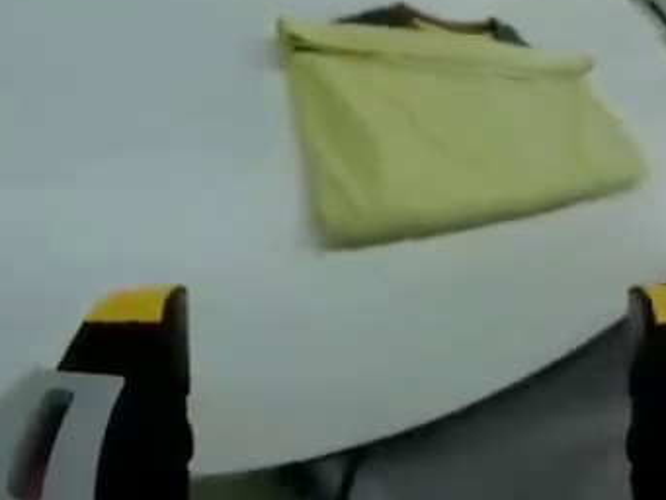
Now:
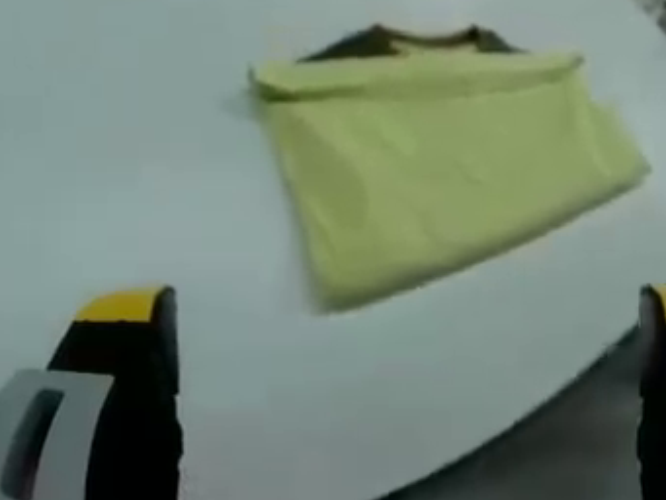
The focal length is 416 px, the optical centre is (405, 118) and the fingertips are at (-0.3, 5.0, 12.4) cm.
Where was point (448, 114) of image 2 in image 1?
[461, 90]
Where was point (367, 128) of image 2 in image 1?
[384, 91]
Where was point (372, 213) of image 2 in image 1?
[381, 166]
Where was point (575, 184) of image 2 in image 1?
[576, 175]
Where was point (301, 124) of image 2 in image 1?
[323, 76]
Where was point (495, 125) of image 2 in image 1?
[504, 107]
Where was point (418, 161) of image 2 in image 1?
[430, 127]
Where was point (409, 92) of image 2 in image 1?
[426, 65]
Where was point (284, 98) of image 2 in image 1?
[309, 49]
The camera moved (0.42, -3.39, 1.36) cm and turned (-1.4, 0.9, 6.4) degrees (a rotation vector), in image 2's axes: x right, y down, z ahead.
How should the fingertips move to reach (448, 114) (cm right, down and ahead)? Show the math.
Same point in image 1: (461, 90)
Lens distortion: small
With the camera's turn undone = (461, 90) rotated by (1.4, -0.9, -6.4) degrees = (450, 74)
Disparity in y = 74 − 114 = -40 px
Pixels from centre = 74 − 118 = -44 px
Depth = (focal length × move down − pixels from centre × move ahead) / disparity = (416 × (-3.39) − (-44) × 1.36) / (-40) = (-1410.24 − (-59.84)) / (-40) = -1350.4 / (-40) = 33.8 cm
Right of the camera = (x − centre x) × depth / focal length = (448 − 405) × 33.8 / 416 = 3.5 cm
Down from the camera = (y − centre y) × depth / focal length = (114 − 118) × 33.8 / 416 = -0.3 cm
Offset = (right, down, depth) − fingertips = (3.5, -0.3, 33.8) − (-0.3, 5.0, 12.4) = (3.8, -5.3, 21.4) cm
Between the fingers? no
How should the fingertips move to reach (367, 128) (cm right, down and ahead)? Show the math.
Same point in image 1: (384, 91)
Lens distortion: small
With the camera's turn undone = (384, 91) rotated by (1.4, -0.9, -6.4) degrees = (374, 84)
Disparity in y = 84 − 128 = -44 px
Pixels from centre = 84 − 118 = -34 px
Depth = (focal length × move down − pixels from centre × move ahead) / disparity = (416 × (-3.39) − (-34) × 1.36) / (-44) = (-1410.24 − (-46.24)) / (-44) = -1364 / (-44) = 31.0 cm
Right of the camera = (x − centre x) × depth / focal length = (367 − 405) × 31.0 / 416 = -2.8 cm
Down from the camera = (y − centre y) × depth / focal length = (128 − 118) × 31.0 / 416 = 0.7 cm
Offset = (right, down, depth) − fingertips = (-2.8, 0.7, 31.0) − (-0.3, 5.0, 12.4) = (-2.5, -4.3, 18.6) cm
Between the fingers? no
